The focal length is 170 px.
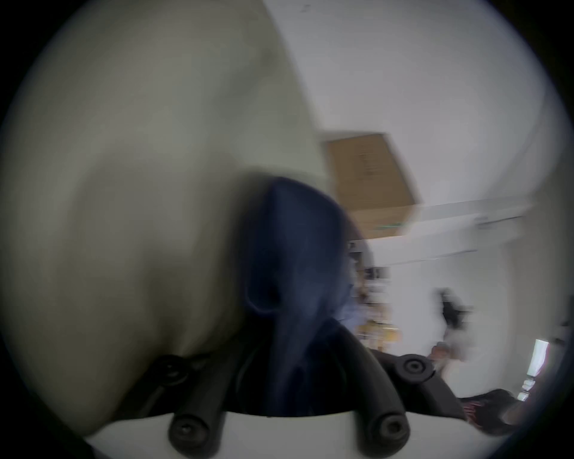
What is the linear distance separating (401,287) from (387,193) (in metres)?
2.599

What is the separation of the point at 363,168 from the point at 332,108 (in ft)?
1.436

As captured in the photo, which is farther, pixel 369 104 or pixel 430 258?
pixel 430 258

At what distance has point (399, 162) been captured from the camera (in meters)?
0.852

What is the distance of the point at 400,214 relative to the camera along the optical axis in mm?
881

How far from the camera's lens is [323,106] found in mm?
869

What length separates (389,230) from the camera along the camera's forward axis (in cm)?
114.6

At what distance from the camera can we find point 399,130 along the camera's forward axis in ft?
3.109

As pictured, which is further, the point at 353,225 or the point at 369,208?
the point at 353,225

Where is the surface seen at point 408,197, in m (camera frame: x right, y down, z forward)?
(0.663, -0.182, 0.767)

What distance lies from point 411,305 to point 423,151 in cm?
261.6

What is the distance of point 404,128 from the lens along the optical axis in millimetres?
925

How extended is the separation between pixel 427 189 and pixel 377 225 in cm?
126.4

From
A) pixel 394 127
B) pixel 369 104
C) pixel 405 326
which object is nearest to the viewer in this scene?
pixel 369 104

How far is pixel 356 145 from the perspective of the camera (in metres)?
1.007

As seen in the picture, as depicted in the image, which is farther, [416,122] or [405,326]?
[405,326]

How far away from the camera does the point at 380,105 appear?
79.6 cm

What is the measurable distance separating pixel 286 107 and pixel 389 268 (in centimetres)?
323.1

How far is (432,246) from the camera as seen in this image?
7.929ft

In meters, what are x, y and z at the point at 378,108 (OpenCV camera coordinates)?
(0.595, -0.802, 0.821)

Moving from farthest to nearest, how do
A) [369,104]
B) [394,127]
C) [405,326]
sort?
[405,326], [394,127], [369,104]

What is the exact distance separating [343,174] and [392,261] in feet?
8.148

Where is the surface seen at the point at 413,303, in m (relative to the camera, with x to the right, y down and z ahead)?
(2.277, 1.323, 2.318)
